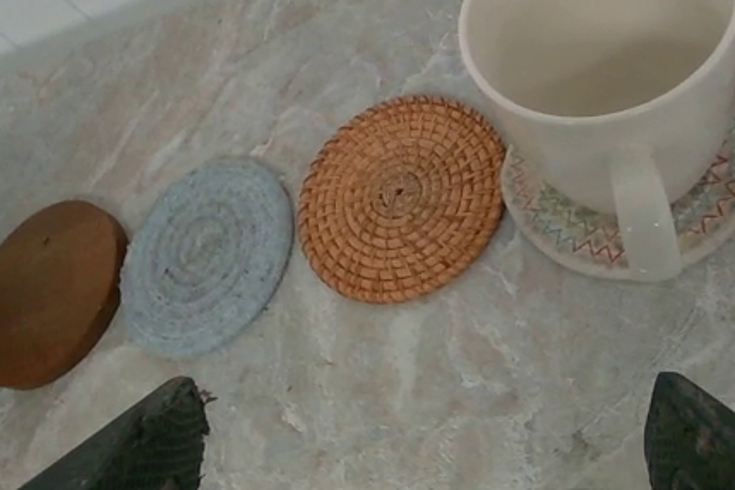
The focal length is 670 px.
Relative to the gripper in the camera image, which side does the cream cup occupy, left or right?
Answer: right
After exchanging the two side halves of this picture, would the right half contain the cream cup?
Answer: no
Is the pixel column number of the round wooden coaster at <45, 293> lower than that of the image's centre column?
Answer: yes
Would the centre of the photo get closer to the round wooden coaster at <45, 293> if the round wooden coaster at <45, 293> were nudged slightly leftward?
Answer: no
